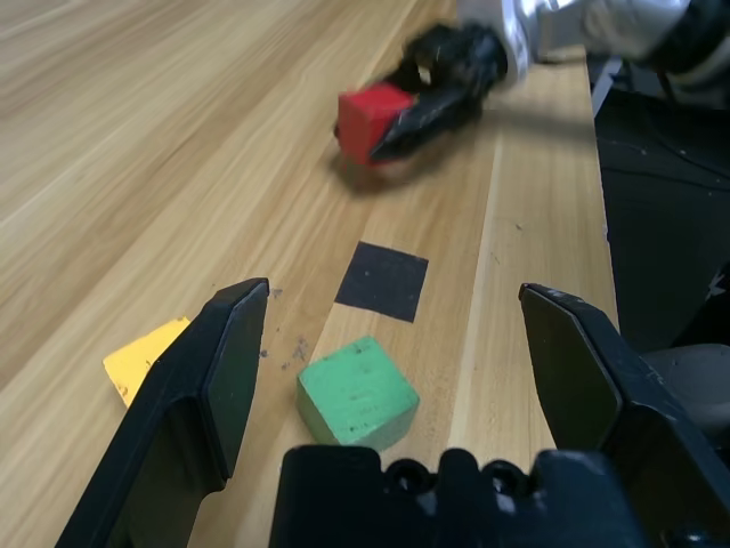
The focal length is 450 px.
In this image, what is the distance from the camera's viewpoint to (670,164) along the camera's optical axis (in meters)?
1.794

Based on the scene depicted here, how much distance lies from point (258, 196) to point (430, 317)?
0.515 ft

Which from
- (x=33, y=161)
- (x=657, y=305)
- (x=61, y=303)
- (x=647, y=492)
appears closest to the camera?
(x=647, y=492)

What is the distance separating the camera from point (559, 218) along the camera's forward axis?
1.110 ft

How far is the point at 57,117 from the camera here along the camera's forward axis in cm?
38.1

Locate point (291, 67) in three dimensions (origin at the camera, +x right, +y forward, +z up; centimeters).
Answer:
(-7.8, 47.1, 22.0)

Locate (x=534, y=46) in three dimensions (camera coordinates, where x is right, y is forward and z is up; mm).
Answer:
(130, 347, 179)

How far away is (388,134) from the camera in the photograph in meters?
0.303

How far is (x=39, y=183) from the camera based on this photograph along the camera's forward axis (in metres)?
0.323

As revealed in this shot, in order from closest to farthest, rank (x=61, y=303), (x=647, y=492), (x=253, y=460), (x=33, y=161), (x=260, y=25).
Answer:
(x=647, y=492)
(x=253, y=460)
(x=61, y=303)
(x=33, y=161)
(x=260, y=25)

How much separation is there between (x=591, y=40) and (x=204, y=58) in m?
0.369

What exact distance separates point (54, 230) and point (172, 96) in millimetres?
186

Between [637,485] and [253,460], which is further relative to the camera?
[253,460]

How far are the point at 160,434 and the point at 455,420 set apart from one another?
0.590 feet

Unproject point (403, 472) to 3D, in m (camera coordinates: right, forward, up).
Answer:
(0.005, 0.064, -0.028)

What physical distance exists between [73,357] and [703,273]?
5.585 ft

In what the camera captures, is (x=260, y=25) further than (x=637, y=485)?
Yes

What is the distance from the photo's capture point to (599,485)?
0.059m

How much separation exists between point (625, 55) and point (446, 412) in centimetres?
31.1

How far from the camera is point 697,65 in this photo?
33.7 cm

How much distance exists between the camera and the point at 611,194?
1.666 meters

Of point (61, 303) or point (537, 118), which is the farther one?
point (537, 118)

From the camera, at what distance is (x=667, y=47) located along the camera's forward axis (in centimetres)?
33.0
